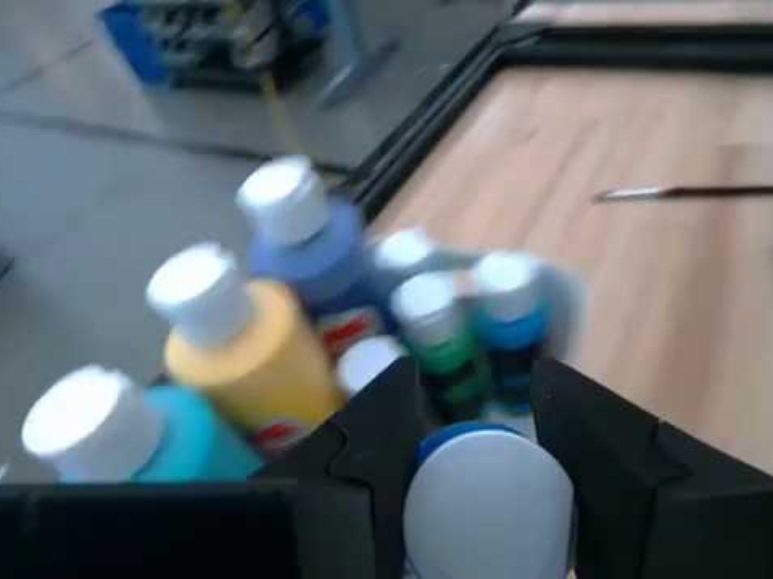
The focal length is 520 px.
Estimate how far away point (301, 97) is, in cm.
266.6
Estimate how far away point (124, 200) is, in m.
2.301
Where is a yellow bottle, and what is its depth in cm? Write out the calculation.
Pixel: (245, 354)
Endpoints: (187, 385), (297, 303)
Size in pixels = sqrt((297 - 187)^2 + (385 - 303)^2) = 137 px
Actual size ≈ 4.6 cm
Depth = focal length * actual size / size in pixels = 520 * 4.6 / 137 = 17.5 cm
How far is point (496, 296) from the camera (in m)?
0.226
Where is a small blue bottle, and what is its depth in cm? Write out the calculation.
Pixel: (511, 316)
Endpoints: (477, 333), (546, 331)
Size in pixels = sqrt((546 - 477)^2 + (333 - 331)^2) = 69 px
Actual size ≈ 3.2 cm
Depth = focal length * actual size / size in pixels = 520 * 3.2 / 69 = 24.1 cm
